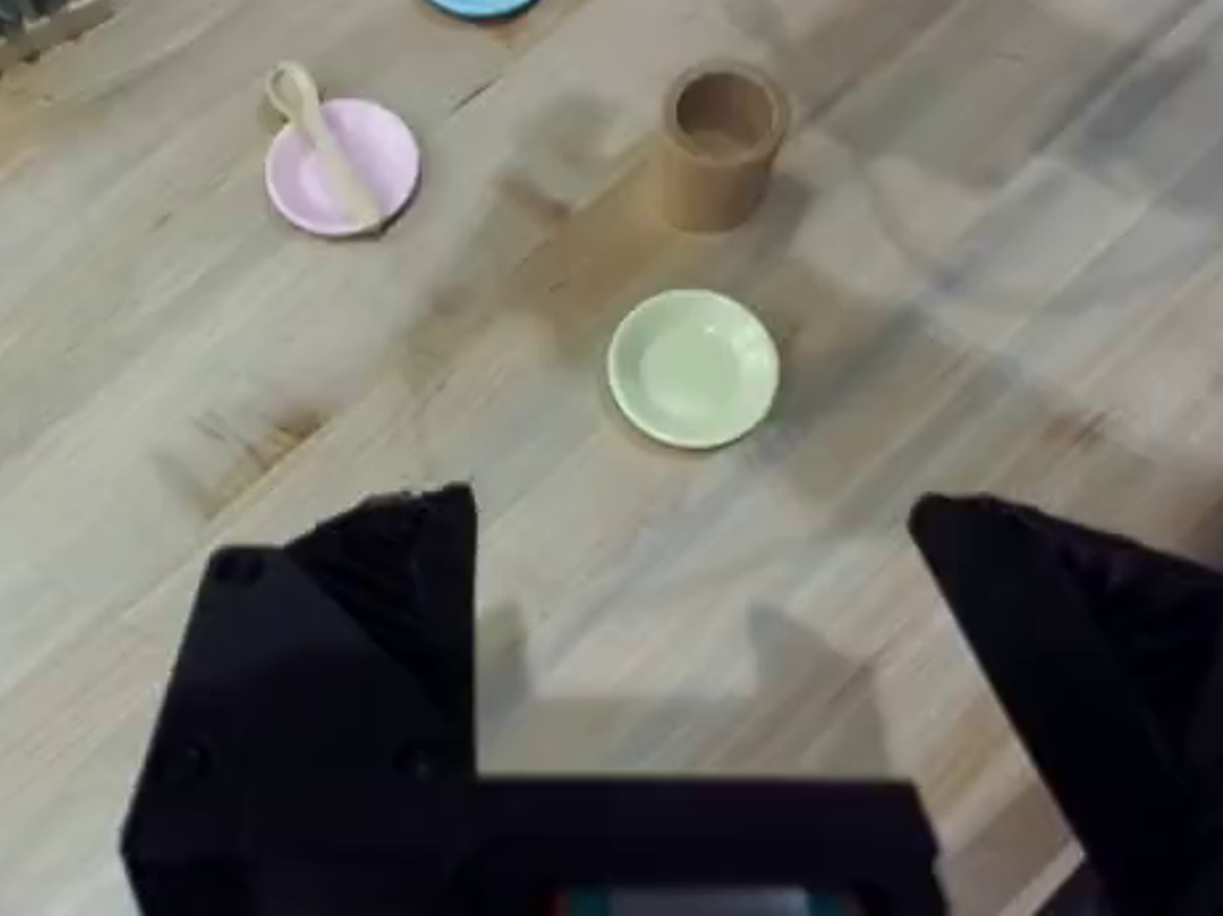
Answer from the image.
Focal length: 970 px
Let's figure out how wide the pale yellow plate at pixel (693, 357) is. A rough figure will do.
3 inches
